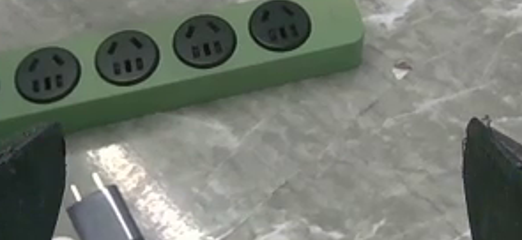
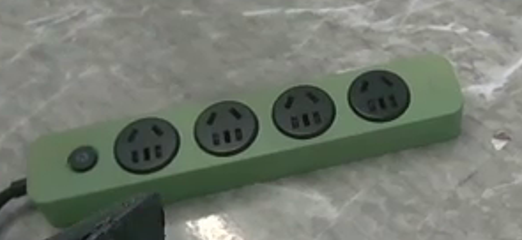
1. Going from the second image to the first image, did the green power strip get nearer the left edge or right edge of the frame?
left edge
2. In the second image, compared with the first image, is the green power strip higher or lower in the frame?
lower
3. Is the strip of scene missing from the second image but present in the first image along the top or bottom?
bottom
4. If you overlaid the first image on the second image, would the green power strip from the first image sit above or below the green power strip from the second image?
above
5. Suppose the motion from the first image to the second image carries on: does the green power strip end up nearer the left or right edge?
right
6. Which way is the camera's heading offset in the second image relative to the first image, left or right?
left
